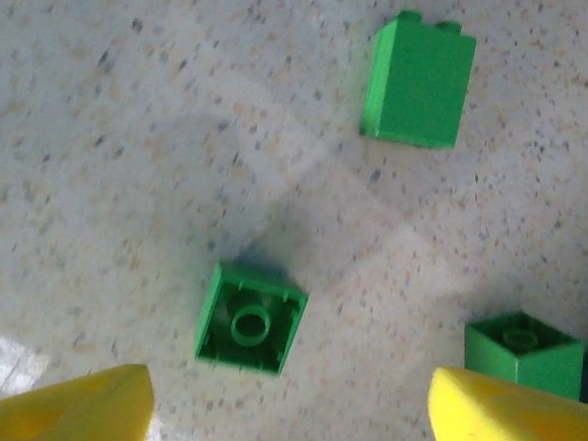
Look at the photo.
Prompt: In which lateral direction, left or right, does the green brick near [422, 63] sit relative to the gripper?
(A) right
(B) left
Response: A

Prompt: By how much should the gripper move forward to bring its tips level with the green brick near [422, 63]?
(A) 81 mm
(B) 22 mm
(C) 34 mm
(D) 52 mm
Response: A

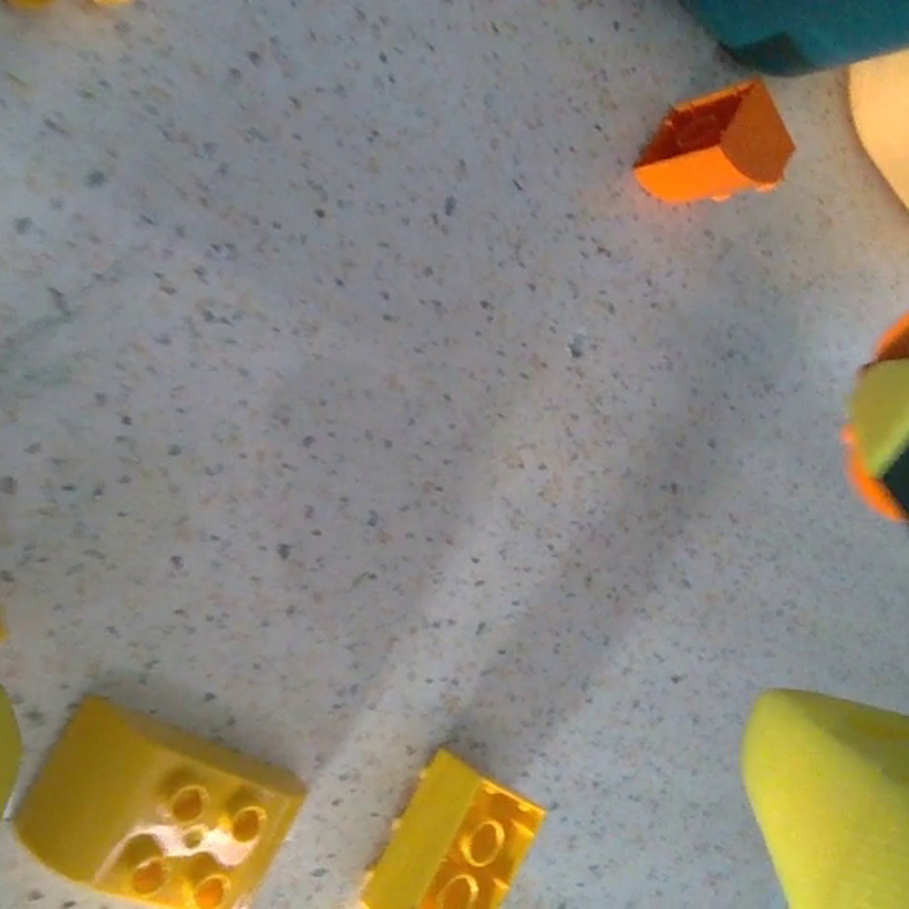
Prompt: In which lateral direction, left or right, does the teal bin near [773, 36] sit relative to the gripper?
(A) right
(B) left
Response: A

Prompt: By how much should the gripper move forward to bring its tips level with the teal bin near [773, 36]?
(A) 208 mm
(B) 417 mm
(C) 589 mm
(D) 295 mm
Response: A

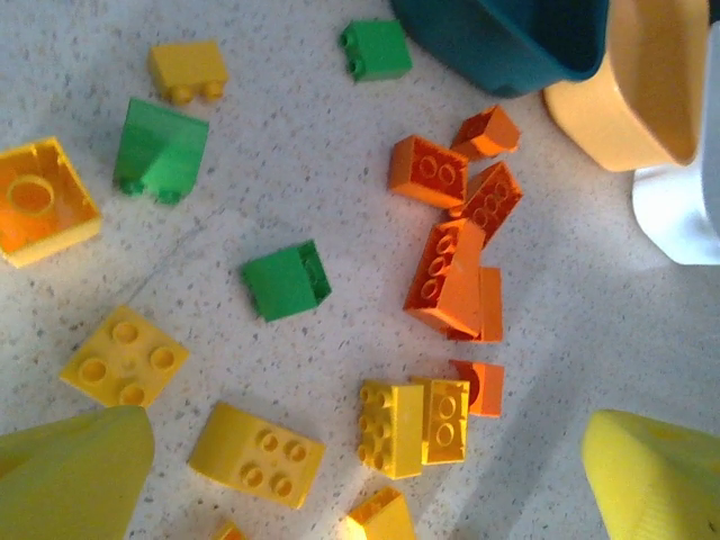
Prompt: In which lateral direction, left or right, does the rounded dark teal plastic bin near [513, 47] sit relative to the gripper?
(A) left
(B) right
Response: B

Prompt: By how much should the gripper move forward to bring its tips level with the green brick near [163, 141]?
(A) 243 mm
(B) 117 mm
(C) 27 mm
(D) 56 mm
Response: B

